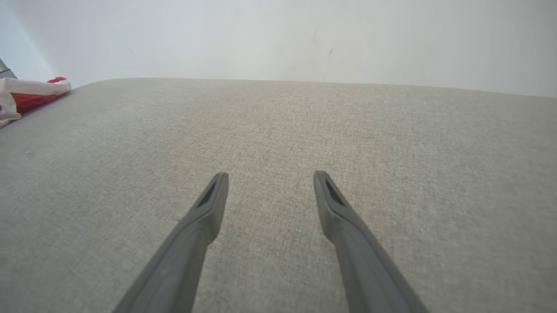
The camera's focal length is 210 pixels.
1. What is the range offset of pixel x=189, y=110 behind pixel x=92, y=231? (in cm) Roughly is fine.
Depth difference is 11 centimetres.
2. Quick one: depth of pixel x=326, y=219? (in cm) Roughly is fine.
About 9 centimetres.
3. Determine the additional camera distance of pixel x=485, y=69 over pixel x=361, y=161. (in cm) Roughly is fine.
My estimate is 22 centimetres.
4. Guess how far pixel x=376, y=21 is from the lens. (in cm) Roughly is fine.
Somewhere near 38 centimetres.
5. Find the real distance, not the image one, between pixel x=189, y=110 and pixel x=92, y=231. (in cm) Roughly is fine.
Close to 15 centimetres.
